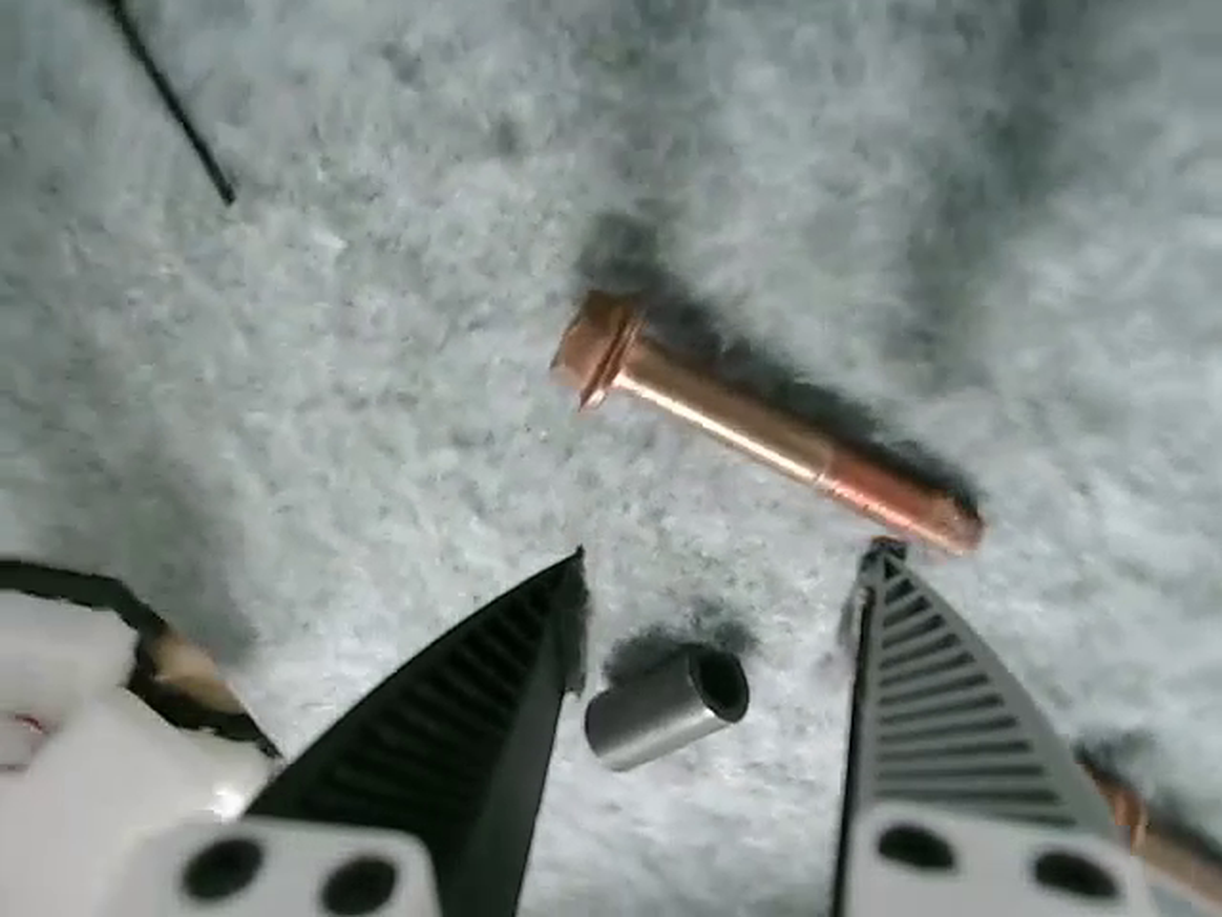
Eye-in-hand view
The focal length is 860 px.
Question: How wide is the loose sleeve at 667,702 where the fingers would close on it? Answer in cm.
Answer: 1.8 centimeters.

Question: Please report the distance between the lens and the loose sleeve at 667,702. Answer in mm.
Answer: 168 millimeters.

